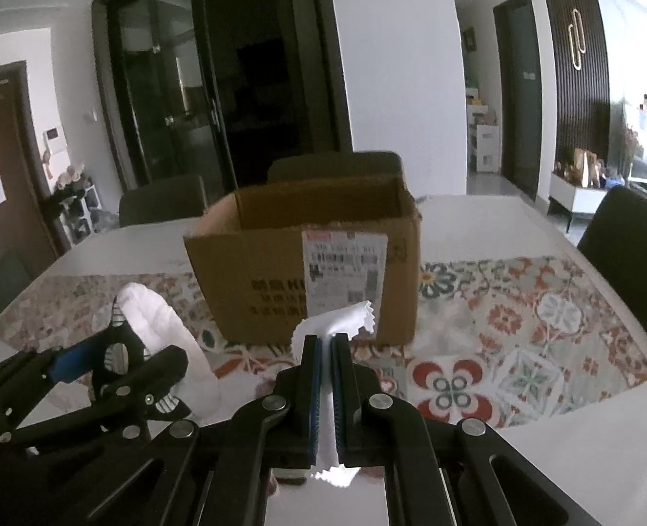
How far is the spot at (x=559, y=169) from the spot at (x=423, y=226)? [centimeters] No need to be exact. Just the number.
=> 225
How far is the spot at (x=334, y=154) from the spot at (x=375, y=18)? [centimeters] No need to be exact. Just the number.
=> 95
How far is the spot at (x=554, y=319) from the spot at (x=402, y=45)? [centimeters] No need to be exact. Just the number.
=> 138
For the spot at (x=554, y=319) and the spot at (x=559, y=169), whose distance to the camera is larger?
=> spot at (x=559, y=169)
Is the spot at (x=423, y=226) nearer the camera than the spot at (x=402, y=45) is? Return a boolean.
=> True
Need depth of the spot at (x=375, y=18) from the camera. [centimeters] No need to be exact. Just the number.
=> 106
please estimate depth for the spot at (x=334, y=154)
[centimeters] No need to be exact. Just the number.
=> 75
